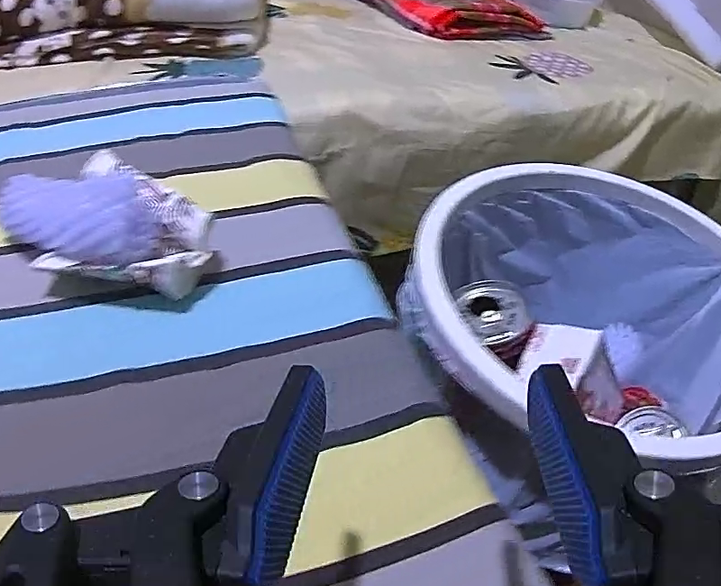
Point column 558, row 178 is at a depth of 37.3 cm.
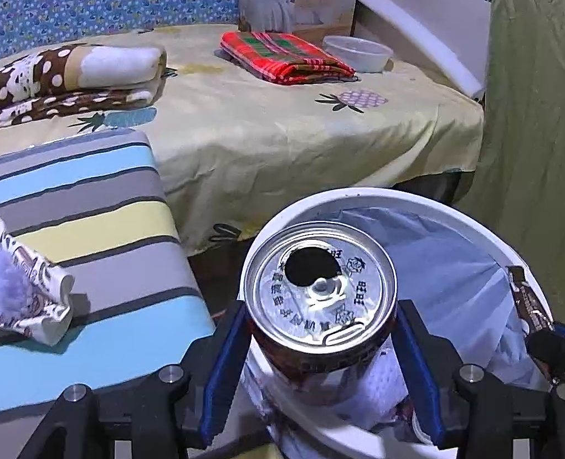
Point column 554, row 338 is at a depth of 14.8 cm.
